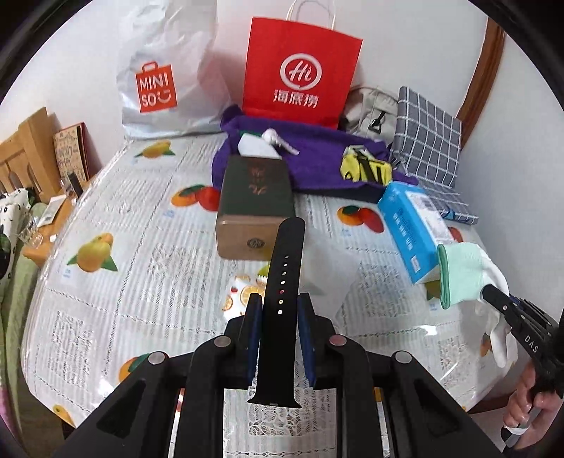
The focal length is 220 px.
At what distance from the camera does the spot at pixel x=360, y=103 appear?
~0.421m.
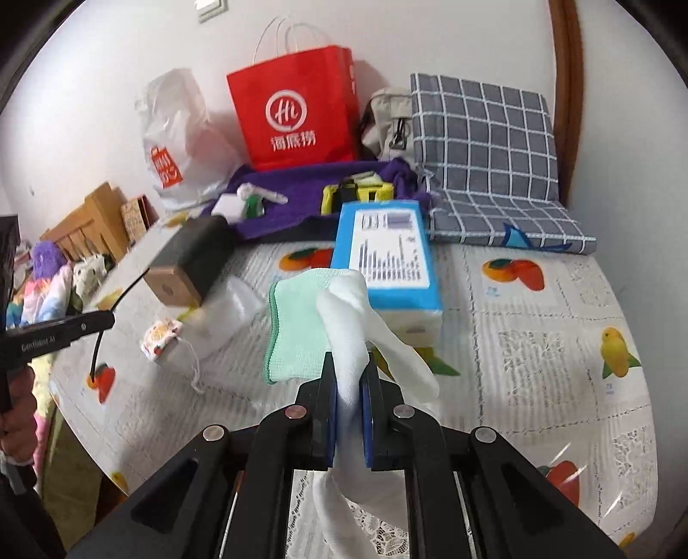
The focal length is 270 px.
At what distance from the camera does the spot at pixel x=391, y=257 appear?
~0.220m.
